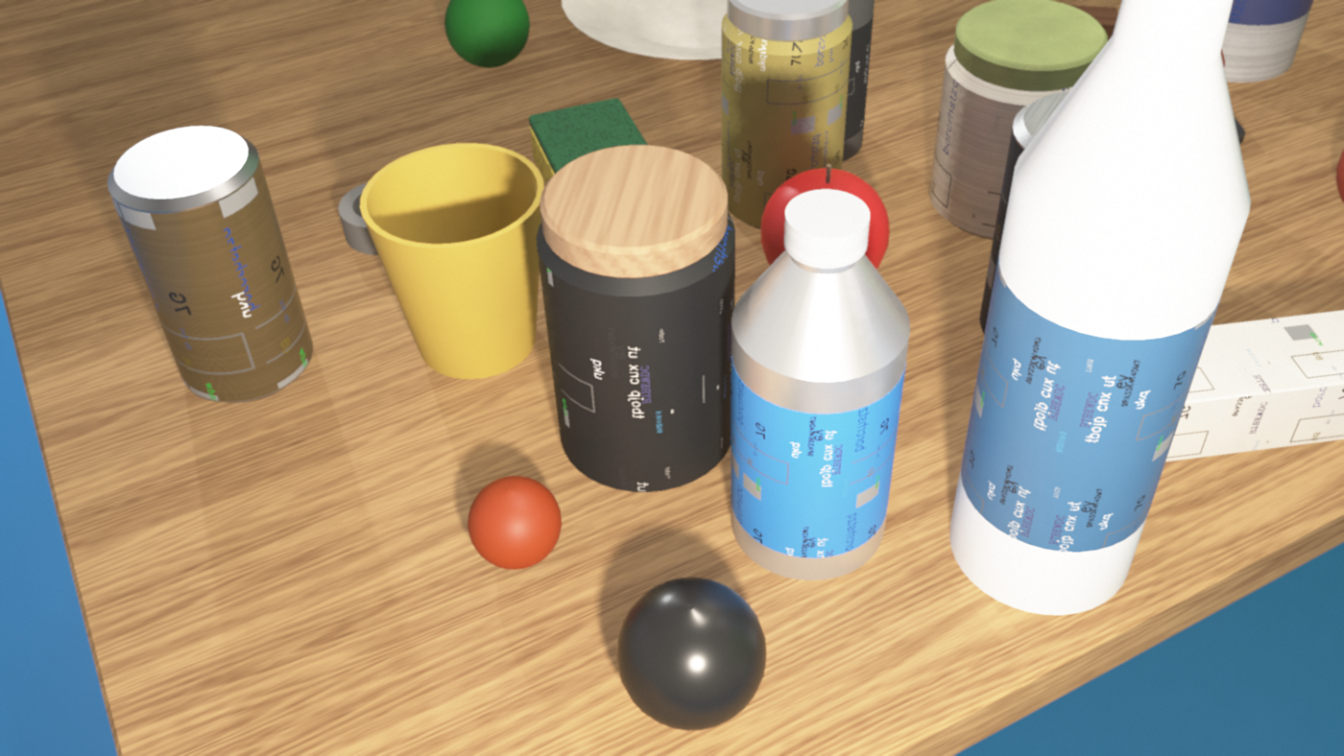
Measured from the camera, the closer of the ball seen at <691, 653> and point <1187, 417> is the ball seen at <691, 653>.
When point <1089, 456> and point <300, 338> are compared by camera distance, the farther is point <300, 338>.
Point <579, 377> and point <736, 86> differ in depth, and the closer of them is point <579, 377>.
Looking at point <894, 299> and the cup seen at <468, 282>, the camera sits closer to point <894, 299>.
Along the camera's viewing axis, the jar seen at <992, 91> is 0.657 metres out.
